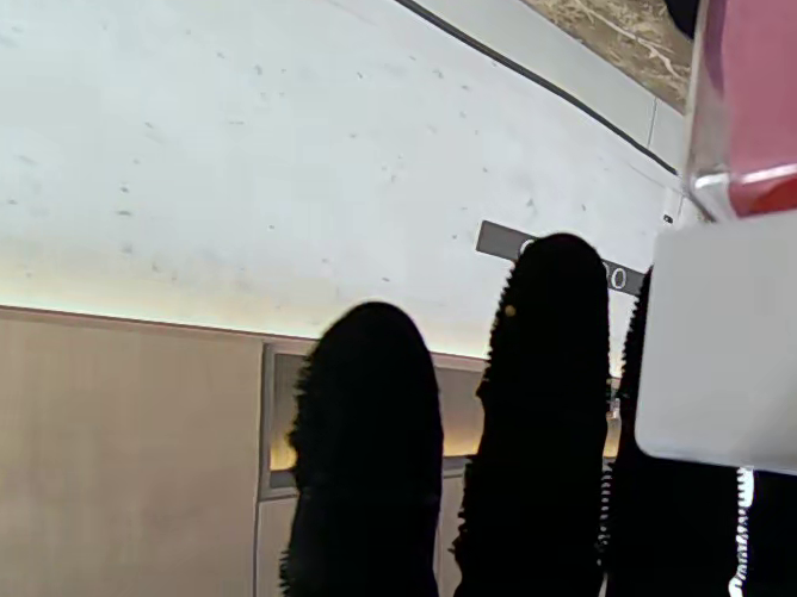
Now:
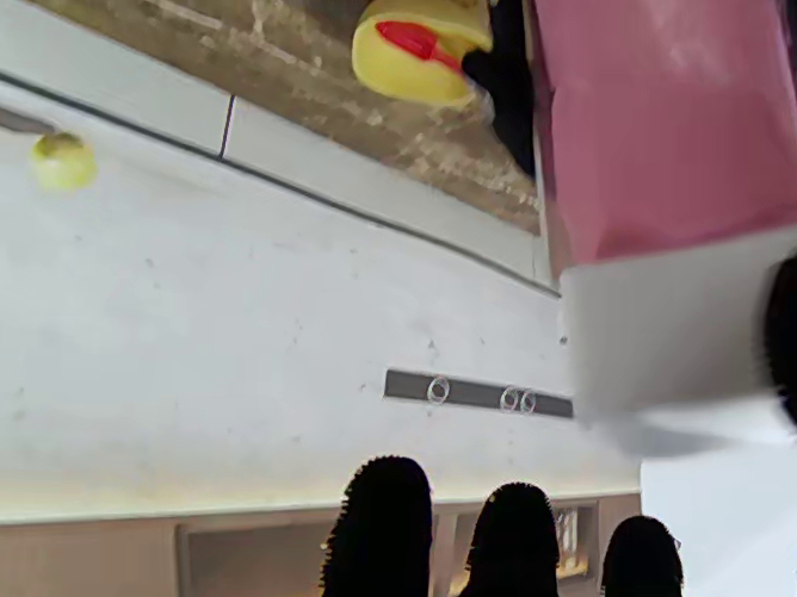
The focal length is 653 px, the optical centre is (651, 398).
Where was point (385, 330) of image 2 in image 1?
[484, 179]
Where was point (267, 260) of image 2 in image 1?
[375, 83]
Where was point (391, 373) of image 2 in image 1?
[487, 225]
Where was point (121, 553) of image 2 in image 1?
[210, 362]
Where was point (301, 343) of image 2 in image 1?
[399, 180]
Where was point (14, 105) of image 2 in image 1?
out of view
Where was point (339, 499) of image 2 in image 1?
hidden
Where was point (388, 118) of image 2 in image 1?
out of view
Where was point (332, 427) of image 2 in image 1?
[420, 272]
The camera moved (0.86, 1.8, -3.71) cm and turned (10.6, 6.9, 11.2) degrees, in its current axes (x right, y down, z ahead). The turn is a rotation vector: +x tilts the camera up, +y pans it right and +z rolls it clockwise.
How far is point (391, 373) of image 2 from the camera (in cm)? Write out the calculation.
In image 1: (487, 225)
Lens distortion: small
With the camera's turn undone = (487, 225) rotated by (-10.6, -6.9, -11.2) degrees = (387, 388)
Shift in y = 388 − 373 = 15 px
Pixels from centre = 388 − 398 = -10 px
Depth = (focal length × move down − pixels from centre × move ahead) ÷ shift = (653 × 1.8 − (-10) × (-3.71)) ÷ 15 = (1175.4 − 37.1) ÷ 15 = 1138.3 ÷ 15 = 75.9 cm
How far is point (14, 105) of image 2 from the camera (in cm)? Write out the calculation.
In image 1: out of view, so can't triangulate
Estimated depth ≈ 47.8 cm
